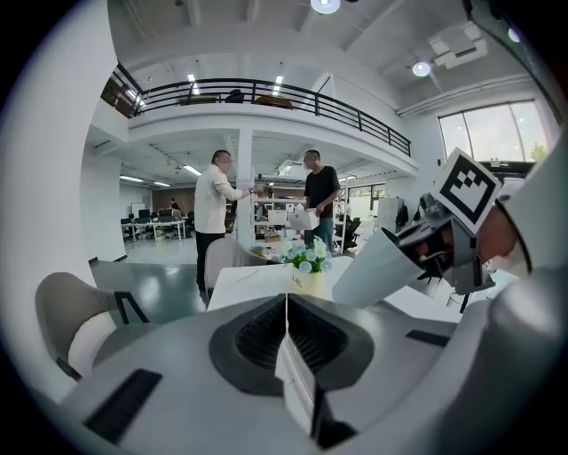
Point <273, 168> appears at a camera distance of 4.45 metres.
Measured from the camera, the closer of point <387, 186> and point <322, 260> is point <322, 260>.
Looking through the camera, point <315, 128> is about 2.18 metres away.
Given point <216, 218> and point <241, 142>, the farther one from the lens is point <241, 142>.
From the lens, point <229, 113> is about 1.77 metres away.
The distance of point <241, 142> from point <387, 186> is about 5.40 metres.
